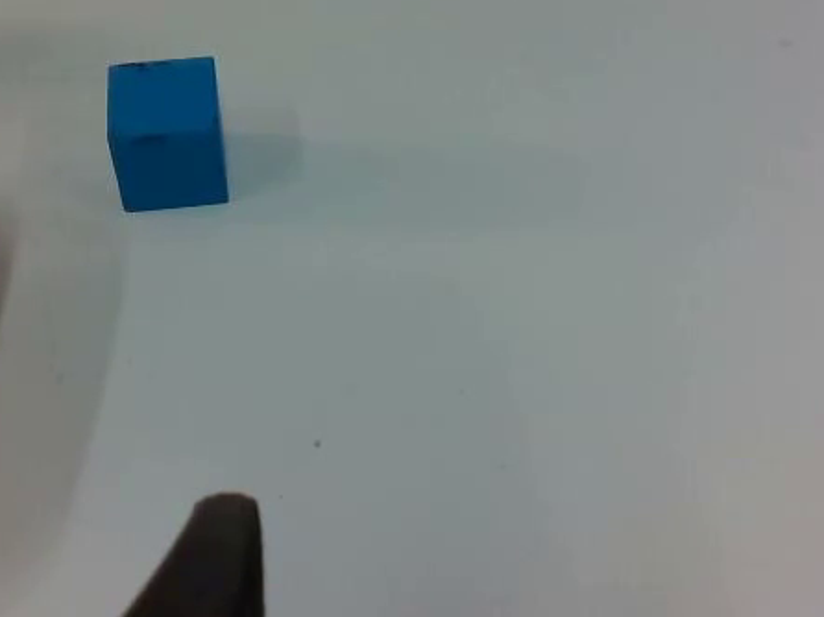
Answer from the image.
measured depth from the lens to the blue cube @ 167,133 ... 49.4 cm.
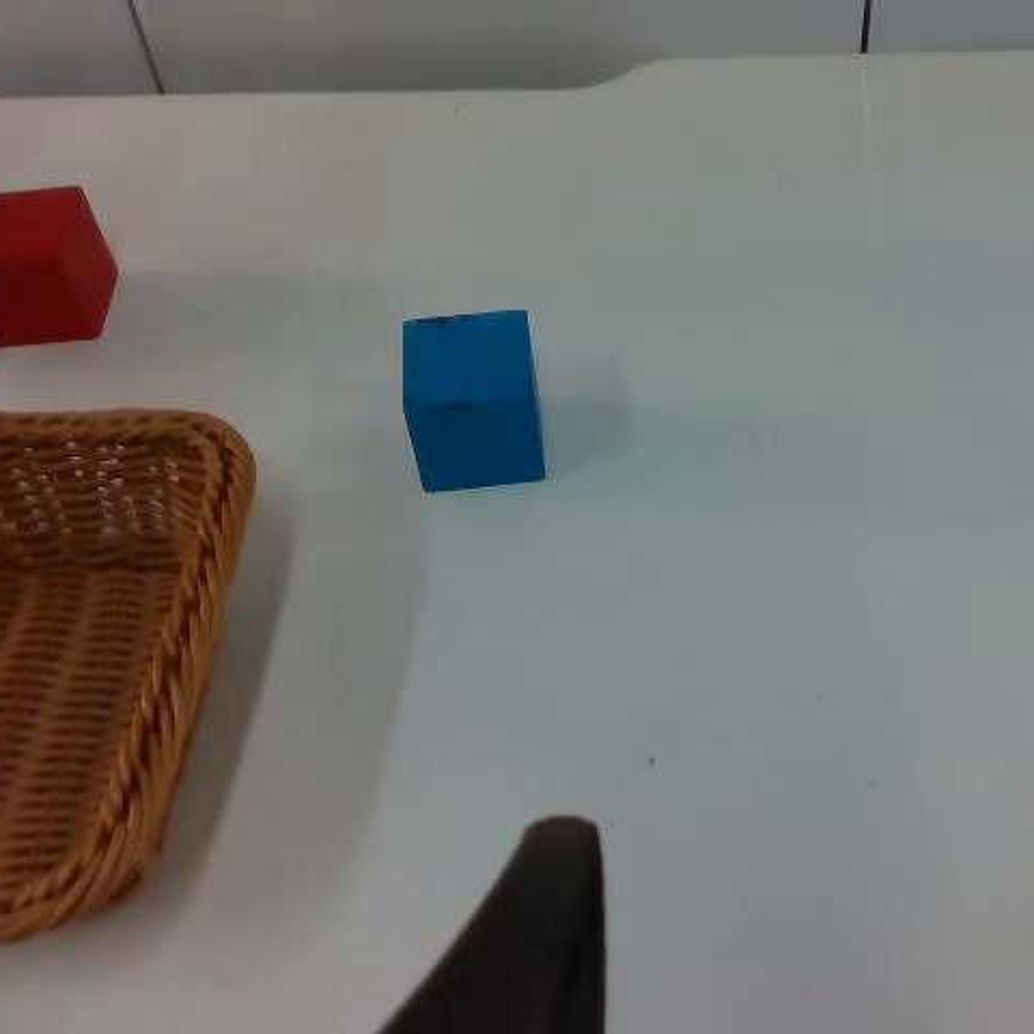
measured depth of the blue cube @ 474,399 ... 49.2 cm.
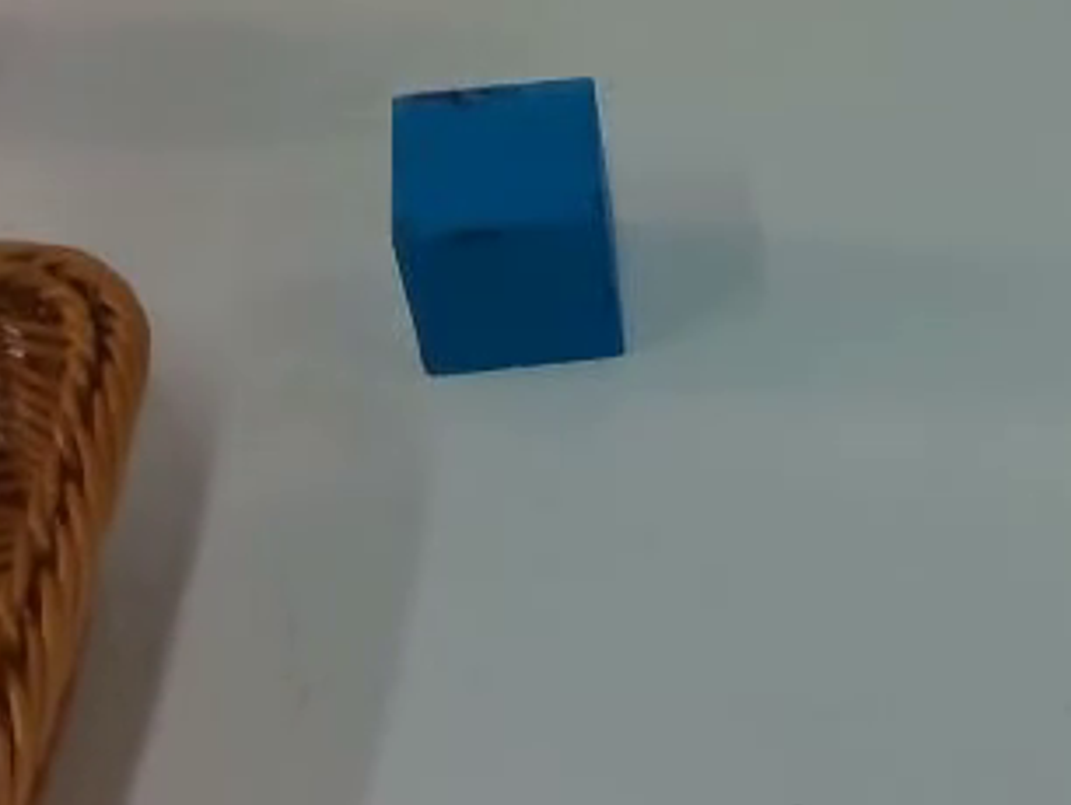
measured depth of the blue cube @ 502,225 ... 49.1 cm.
